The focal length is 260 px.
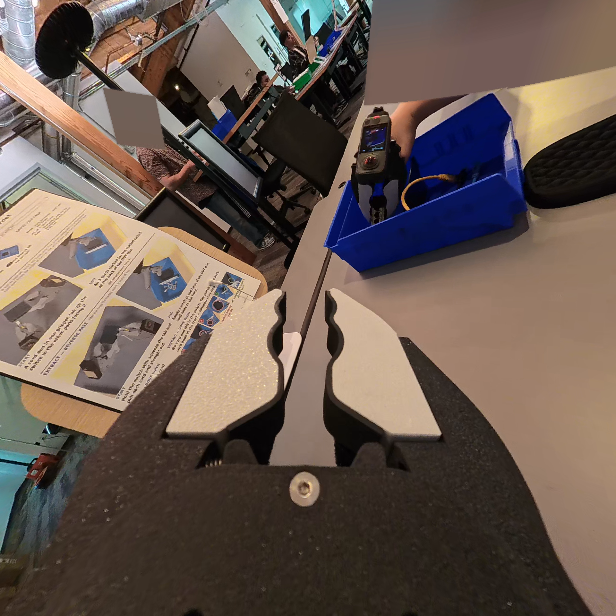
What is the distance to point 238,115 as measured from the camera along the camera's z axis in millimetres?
2532

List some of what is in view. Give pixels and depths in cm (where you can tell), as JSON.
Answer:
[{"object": "printed instruction sheet", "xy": [100, 300], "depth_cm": 39.0}, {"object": "grey table", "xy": [466, 350], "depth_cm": 32.0}, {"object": "orange cord", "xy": [419, 180]}, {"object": "black padded mat", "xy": [573, 170], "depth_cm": 33.3}]

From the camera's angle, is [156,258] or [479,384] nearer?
[479,384]

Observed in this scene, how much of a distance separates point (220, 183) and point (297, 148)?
0.927 metres

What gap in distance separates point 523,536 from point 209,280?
1.571 feet

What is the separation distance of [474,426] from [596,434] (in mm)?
259

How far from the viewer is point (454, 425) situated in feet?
0.215

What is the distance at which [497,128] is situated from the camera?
1.409ft

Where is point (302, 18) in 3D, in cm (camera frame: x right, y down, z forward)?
(-7.0, -382.7, 341.6)

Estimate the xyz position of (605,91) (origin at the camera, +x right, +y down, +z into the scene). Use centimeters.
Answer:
(44.4, -32.4, 38.6)

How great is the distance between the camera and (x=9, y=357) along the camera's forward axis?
0.330 metres

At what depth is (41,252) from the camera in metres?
0.401

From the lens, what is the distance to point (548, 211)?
345 millimetres

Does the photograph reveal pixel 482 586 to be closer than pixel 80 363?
Yes

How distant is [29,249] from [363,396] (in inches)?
22.36

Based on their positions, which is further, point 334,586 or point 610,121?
point 610,121

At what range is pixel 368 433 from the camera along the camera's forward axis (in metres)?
0.065

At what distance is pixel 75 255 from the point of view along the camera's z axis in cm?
40.8
